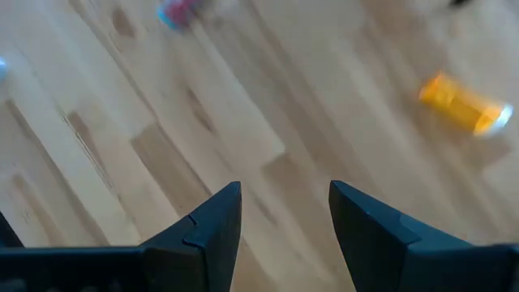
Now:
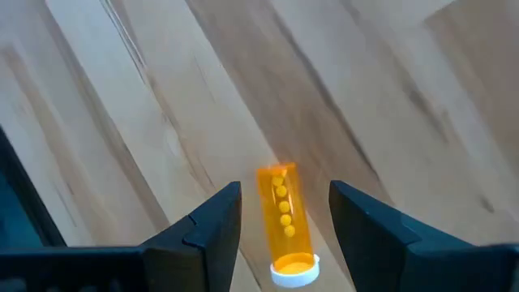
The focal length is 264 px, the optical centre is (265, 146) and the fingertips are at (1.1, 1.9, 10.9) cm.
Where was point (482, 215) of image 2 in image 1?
[297, 263]
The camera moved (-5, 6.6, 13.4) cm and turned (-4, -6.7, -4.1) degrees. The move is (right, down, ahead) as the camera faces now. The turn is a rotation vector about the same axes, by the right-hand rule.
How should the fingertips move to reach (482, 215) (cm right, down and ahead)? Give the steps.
Same point in image 1: (297, 263)
Lens distortion: small
Corrected for the turn = (297, 263) rotated by (4, 6.7, 4.1) degrees = (320, 247)
Parallax in x = 320 − 482 = -162 px
Pixels from centre = 320 − 265 = 55 px
Depth = (focal length × move right − pixels from centre × move ahead) ÷ parallax = (264 × (-5) − 55 × 13.4) ÷ (-162) = (-1320 − 737) ÷ (-162) = -2057 ÷ (-162) = 12.7 cm
Right of the camera ≈ 10.6 cm
Down from the camera ≈ 3.4 cm
From the fingertips = (right, down, depth) − fingertips = (10.6, 3.4, 12.7) − (1.1, 1.9, 10.9) = (9.5, 1.5, 1.8) cm
Between the fingers? no
